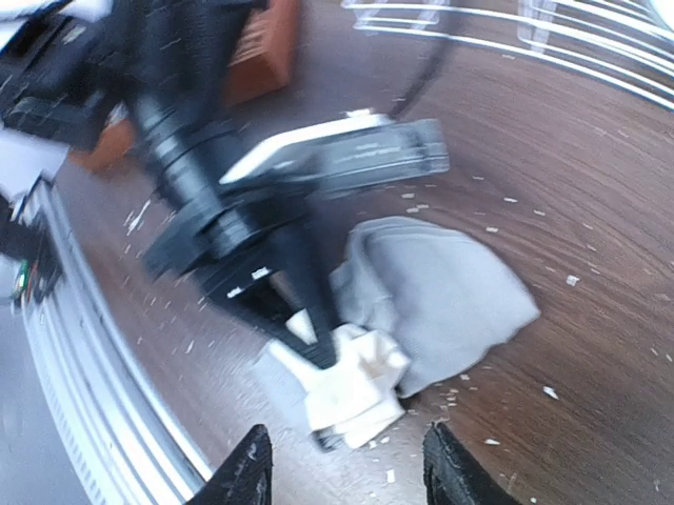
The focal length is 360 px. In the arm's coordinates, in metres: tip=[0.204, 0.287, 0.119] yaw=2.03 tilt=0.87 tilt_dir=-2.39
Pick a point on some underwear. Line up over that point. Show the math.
Underwear: at (442, 289)
Spot straight below the gripper: (410, 418)
Offset right in the image ≈ 0.025 m
Offset up in the image ≈ 0.075 m
Image right, in the arm's axes = (cos(yaw), sin(yaw)) = (cos(2.03), sin(2.03)) = (-0.443, 0.896)
Image up, in the arm's axes = (-sin(yaw), cos(yaw)) = (-0.896, -0.443)
Move = offset right × image right + offset up × image up = 0.025 × (-0.443, 0.896) + 0.075 × (-0.896, -0.443) = (-0.078, -0.011) m
Target = tip + move = (0.204, 0.287) + (-0.078, -0.011) = (0.126, 0.276) m
Length of the move = √((-0.078)² + (-0.011)²) = 0.079 m
Already lined up (within 0.02 m)? 0.079 ≥ 0.02, so no
